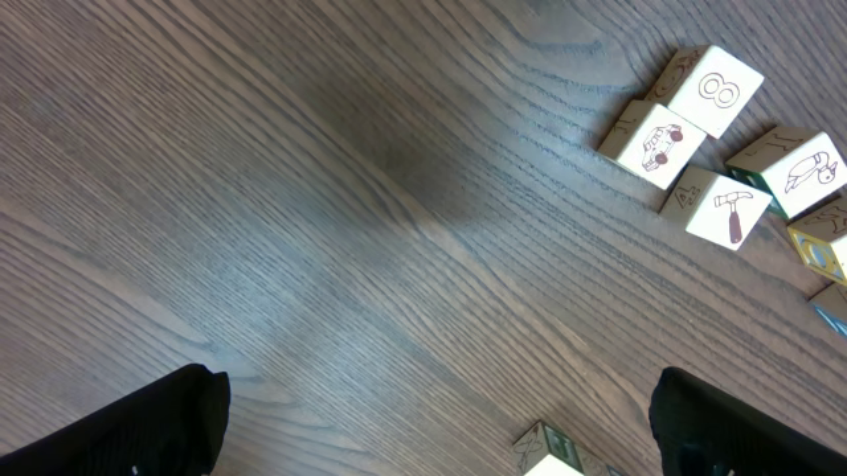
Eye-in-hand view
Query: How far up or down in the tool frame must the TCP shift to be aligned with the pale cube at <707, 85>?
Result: 5.0 cm up.
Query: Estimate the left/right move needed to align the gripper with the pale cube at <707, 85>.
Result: 12.5 cm right.
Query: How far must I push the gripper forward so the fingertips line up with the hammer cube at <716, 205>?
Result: 12.3 cm.
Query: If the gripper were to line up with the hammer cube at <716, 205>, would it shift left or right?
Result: Right.
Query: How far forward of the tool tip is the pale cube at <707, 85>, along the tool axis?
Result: 12.9 cm.
